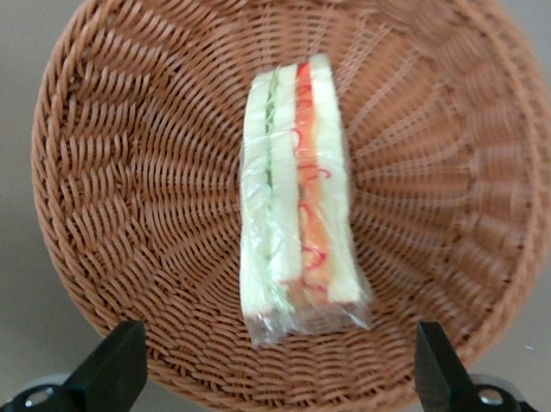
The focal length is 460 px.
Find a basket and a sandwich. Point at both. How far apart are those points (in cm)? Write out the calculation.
Basket: pixel (149, 70), depth: about 28.2 cm
Sandwich: pixel (296, 204), depth: about 20.2 cm
Gap across the image: about 12.3 cm
Depth gap = 28.2 - 20.2 = 8.0 cm
Total distance = sqrt(gap across the image^2 + depth gap^2) = sqrt(12.3^2 + 8.0^2) = 14.7 cm
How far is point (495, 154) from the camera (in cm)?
26.1
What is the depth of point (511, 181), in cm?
25.5
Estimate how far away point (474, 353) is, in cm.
26.1
